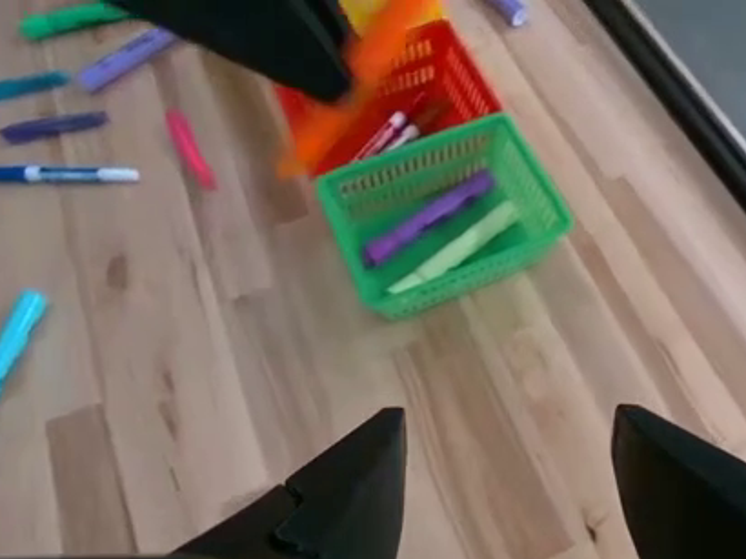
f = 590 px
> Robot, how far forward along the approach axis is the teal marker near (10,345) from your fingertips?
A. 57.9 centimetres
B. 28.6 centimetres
B.
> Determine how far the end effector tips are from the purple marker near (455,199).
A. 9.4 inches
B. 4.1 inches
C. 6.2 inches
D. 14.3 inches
D.
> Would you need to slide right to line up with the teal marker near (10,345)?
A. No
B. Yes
A.
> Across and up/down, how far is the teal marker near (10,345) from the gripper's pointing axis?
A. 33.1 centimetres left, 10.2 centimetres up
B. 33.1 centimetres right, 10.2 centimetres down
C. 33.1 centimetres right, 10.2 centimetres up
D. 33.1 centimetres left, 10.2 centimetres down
D.
